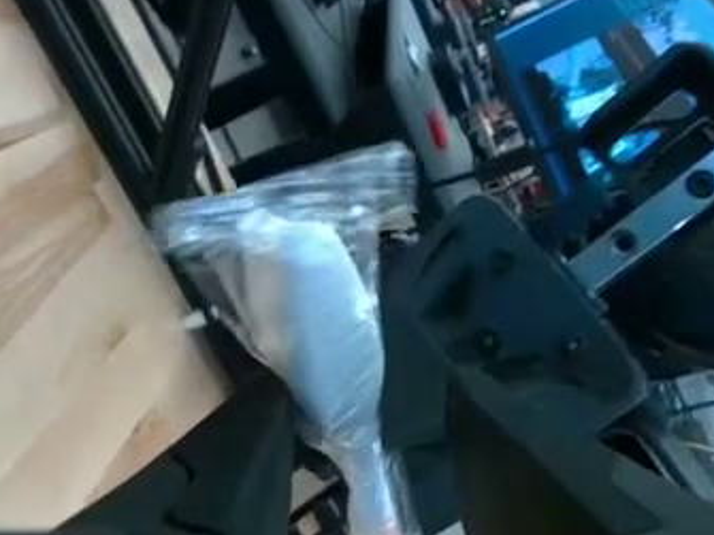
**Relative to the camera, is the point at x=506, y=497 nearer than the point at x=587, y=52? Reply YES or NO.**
YES

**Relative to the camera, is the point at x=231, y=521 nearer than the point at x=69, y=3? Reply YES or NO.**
YES

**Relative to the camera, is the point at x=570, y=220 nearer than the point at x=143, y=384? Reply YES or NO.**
YES

